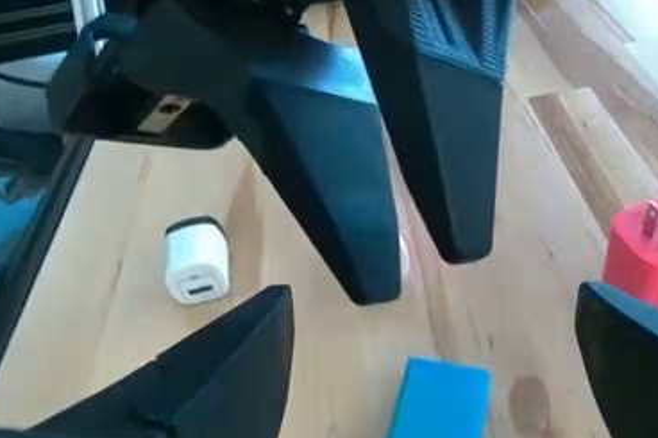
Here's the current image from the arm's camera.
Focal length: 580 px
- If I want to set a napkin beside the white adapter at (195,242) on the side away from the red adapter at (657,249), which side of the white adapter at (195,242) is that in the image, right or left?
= left
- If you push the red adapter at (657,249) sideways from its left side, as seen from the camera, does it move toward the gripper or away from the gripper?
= away from the gripper
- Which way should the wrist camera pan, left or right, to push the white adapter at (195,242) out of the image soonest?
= right
